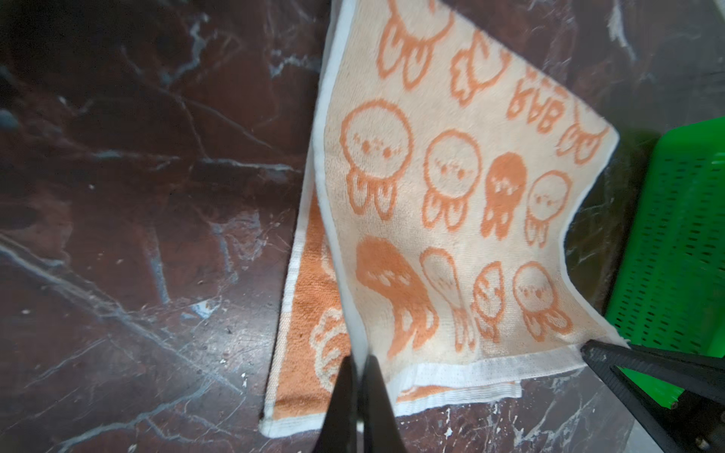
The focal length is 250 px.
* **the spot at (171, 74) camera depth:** 0.113 m
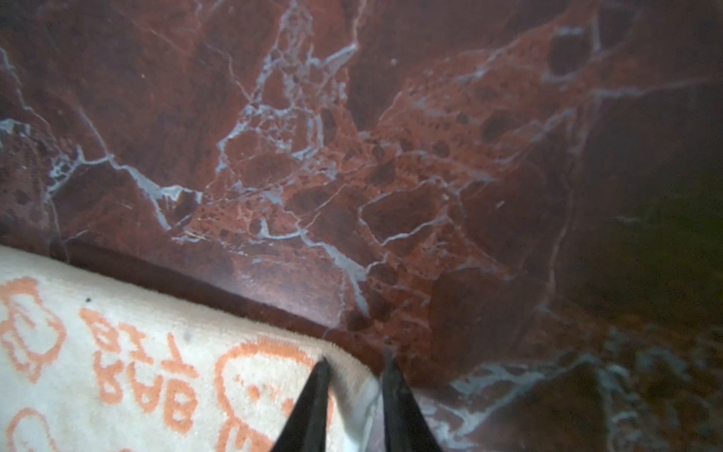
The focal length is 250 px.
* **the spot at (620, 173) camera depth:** 0.075 m
